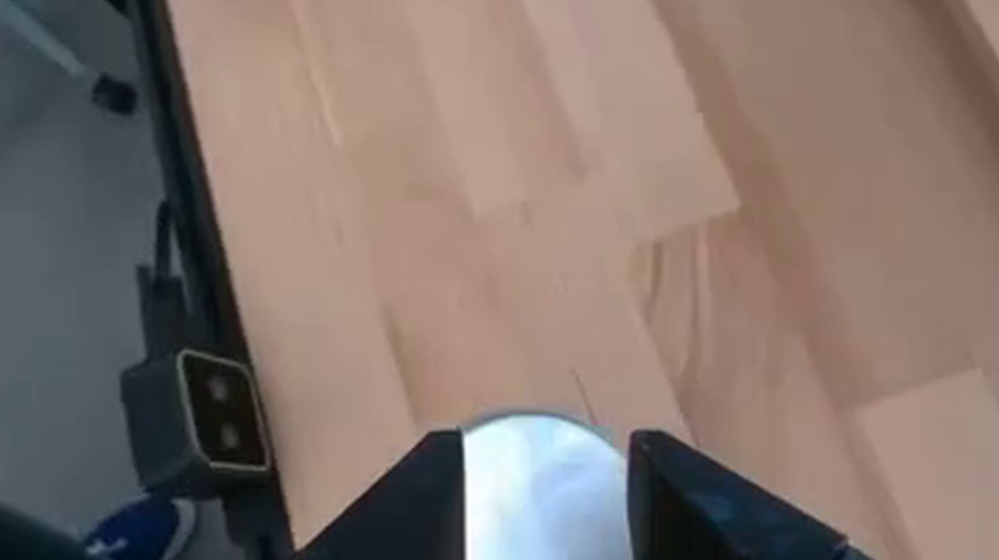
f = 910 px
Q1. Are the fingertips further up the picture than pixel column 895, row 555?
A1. yes

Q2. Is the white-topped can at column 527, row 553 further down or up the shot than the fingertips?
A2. down

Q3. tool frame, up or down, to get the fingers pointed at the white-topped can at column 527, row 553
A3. down

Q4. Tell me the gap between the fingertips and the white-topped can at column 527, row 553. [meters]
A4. 0.103

